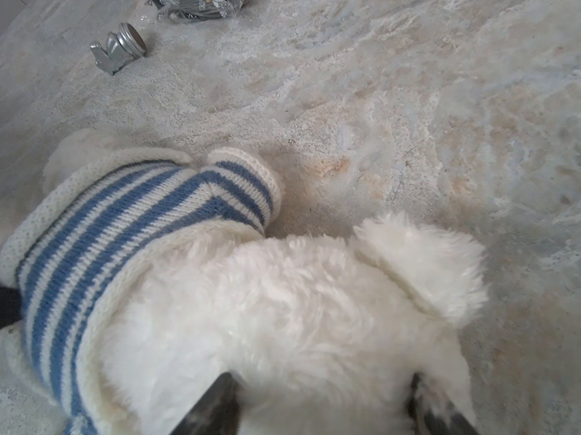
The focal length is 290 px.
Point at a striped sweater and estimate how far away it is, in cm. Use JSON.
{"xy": [134, 203], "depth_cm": 12.8}
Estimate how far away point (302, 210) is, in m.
0.20
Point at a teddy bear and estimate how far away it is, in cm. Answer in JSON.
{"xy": [165, 298], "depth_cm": 11.0}
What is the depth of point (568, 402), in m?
0.14
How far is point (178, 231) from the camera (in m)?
0.12
